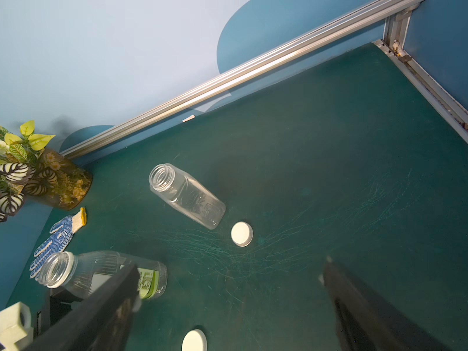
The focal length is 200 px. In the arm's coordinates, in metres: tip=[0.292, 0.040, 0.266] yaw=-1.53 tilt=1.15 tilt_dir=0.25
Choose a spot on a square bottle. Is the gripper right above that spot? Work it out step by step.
Square bottle: at (196, 202)
Spot straight below the gripper: (308, 307)
Error right in the image ≈ -0.142 m
Error up in the image ≈ 0.136 m
Image right, in the arm's axes = (cos(yaw), sin(yaw)) = (cos(-1.53), sin(-1.53)) = (0.041, -0.999)
Image up, in the arm's axes = (-sin(yaw), cos(yaw)) = (0.999, 0.041)
Move = error right × image right + error up × image up = -0.142 × (0.041, -0.999) + 0.136 × (0.999, 0.041) = (0.130, 0.147) m
New position = tip + move = (0.292, 0.040) + (0.130, 0.147) = (0.422, 0.187) m
Distance to move = √(0.130² + 0.147²) = 0.196 m
Lined up (within 0.02 m)? 0.196 ≥ 0.02, so no
